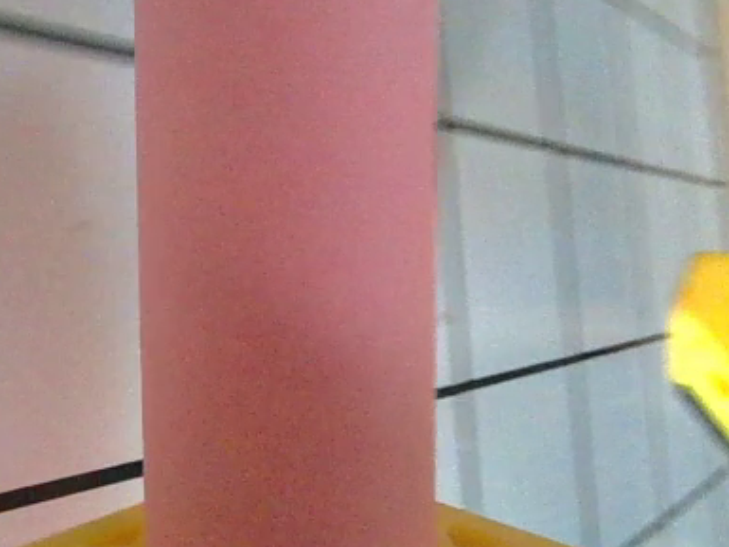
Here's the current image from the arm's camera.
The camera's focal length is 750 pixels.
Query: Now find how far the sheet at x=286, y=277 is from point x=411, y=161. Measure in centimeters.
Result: 1.4 cm
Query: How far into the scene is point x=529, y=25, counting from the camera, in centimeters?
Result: 35.5 cm
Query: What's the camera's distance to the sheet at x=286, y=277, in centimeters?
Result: 5.4 cm
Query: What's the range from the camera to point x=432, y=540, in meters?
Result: 0.064 m
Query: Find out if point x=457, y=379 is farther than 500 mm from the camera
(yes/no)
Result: No
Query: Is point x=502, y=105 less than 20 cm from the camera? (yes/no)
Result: No
